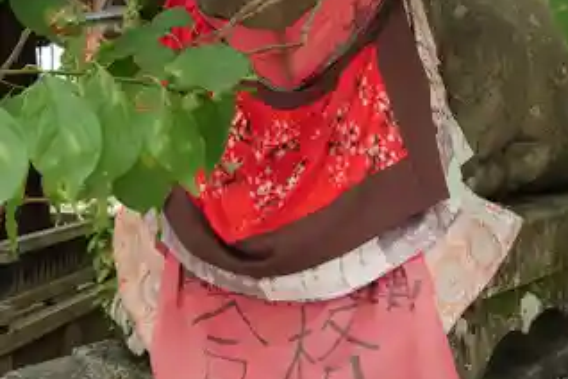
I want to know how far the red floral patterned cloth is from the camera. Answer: approx. 1.50 metres
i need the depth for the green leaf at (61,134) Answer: approx. 0.93 metres
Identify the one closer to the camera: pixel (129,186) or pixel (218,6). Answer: pixel (129,186)
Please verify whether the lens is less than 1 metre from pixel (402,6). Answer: no
